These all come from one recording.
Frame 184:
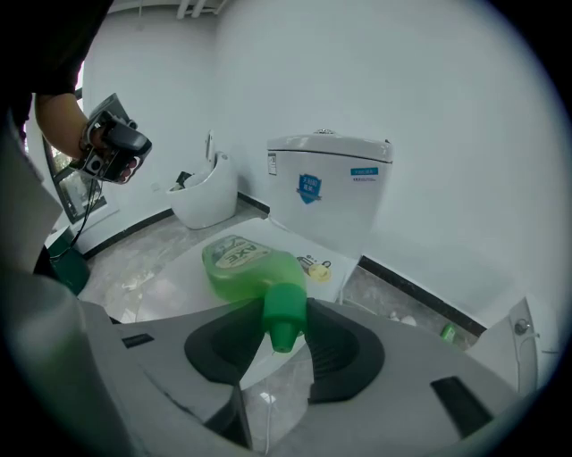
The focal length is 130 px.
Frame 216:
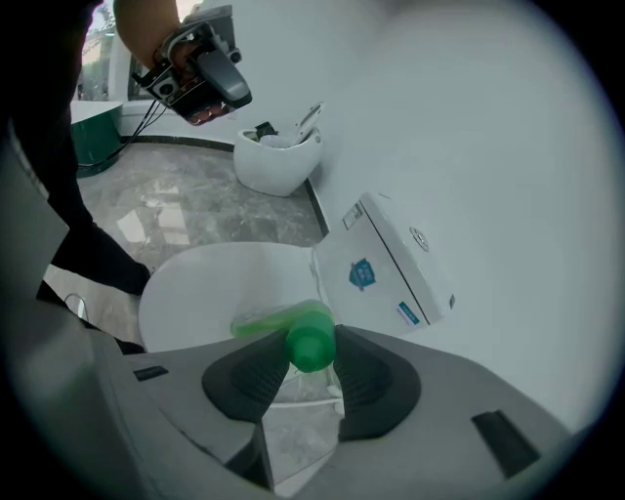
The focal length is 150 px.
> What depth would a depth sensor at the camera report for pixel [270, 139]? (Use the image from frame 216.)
95.2 cm
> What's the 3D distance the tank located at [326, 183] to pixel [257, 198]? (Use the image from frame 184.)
123.1 cm
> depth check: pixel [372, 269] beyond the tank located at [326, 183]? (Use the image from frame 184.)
yep
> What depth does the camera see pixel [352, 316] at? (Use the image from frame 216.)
39.0 cm
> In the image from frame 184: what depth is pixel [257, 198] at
144.9 cm
